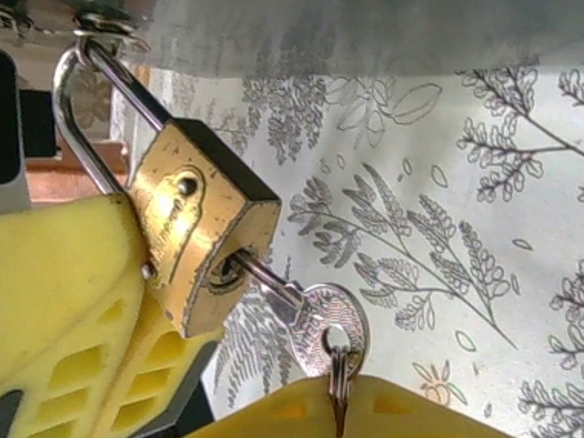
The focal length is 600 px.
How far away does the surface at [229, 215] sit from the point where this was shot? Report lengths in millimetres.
Around 98 millimetres.
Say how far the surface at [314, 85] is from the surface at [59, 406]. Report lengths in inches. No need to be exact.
My estimate is 5 inches.
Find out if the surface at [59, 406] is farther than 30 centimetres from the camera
No.
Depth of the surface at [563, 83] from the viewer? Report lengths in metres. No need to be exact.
0.10 metres or so.
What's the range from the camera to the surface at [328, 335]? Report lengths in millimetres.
Estimated at 100 millimetres.
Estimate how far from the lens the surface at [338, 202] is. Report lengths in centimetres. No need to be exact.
Close to 18 centimetres.
